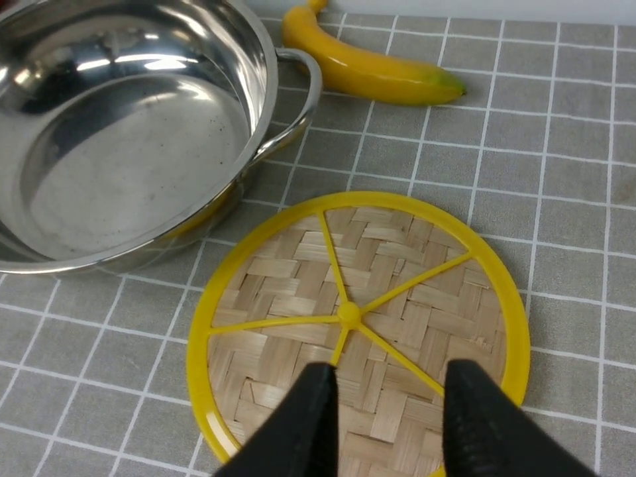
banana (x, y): (369, 65)
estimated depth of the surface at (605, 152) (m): 0.432
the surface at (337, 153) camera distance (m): 0.479
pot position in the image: (116, 152)
